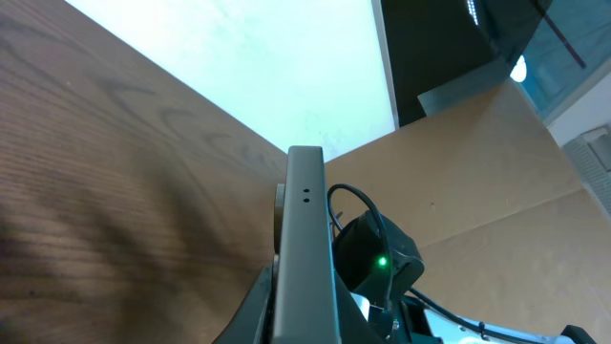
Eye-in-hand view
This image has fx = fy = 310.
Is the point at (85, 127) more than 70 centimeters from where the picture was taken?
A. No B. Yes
A.

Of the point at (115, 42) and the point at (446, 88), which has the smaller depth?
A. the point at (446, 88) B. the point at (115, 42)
B.

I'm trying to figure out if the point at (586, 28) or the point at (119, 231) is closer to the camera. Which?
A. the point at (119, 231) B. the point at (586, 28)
A.

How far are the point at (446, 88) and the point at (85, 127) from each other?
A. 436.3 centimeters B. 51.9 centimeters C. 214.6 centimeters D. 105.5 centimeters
D.

